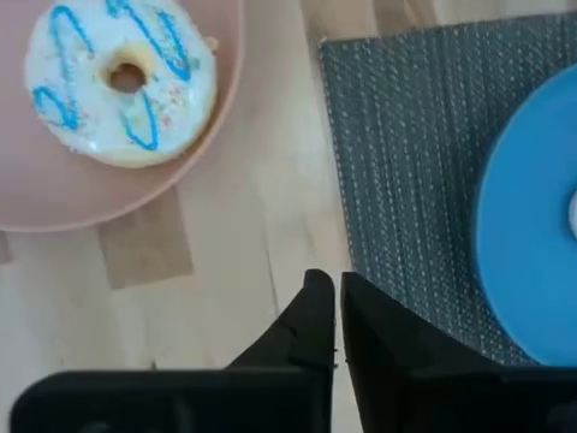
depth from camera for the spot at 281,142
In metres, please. 0.22 m
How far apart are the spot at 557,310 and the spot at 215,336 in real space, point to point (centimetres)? 22 cm
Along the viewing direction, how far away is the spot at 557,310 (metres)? 0.25 m
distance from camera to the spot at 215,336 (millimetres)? 220 mm
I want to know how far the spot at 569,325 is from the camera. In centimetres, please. 25 cm
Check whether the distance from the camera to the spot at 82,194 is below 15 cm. no
